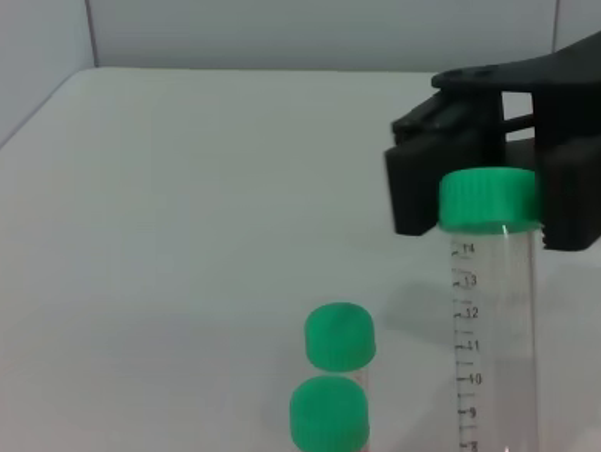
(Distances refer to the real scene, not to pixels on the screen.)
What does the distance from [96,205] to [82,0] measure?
0.266 metres

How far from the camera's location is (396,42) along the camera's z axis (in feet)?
2.534

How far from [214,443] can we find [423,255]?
0.590 ft

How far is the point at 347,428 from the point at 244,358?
0.703ft

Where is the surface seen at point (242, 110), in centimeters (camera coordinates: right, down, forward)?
(-4.4, -8.8, 70.9)

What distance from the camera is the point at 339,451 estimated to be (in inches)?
9.81

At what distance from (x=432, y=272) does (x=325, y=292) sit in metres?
0.062

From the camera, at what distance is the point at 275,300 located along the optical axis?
0.499 metres

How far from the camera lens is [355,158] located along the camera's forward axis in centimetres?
63.8

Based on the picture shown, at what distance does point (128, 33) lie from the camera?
0.796 metres

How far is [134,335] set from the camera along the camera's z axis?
18.69 inches

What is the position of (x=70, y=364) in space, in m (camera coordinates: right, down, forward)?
(-0.111, 0.067, 0.456)

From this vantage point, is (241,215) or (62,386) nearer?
(62,386)

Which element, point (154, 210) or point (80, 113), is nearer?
point (154, 210)

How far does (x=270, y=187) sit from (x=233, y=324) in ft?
0.473

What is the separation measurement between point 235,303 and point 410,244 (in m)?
0.113

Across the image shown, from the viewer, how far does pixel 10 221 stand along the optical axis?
22.47 inches

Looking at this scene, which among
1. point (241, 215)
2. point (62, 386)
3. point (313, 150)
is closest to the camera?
point (62, 386)

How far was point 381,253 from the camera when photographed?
0.536 m

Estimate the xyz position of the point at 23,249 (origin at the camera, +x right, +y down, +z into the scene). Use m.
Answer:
(-0.161, 0.013, 0.545)

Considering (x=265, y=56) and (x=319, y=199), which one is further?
(x=265, y=56)

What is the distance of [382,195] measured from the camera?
1.948 ft

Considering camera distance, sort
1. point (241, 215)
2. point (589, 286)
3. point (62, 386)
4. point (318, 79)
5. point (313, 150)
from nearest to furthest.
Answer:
point (62, 386) → point (589, 286) → point (241, 215) → point (313, 150) → point (318, 79)
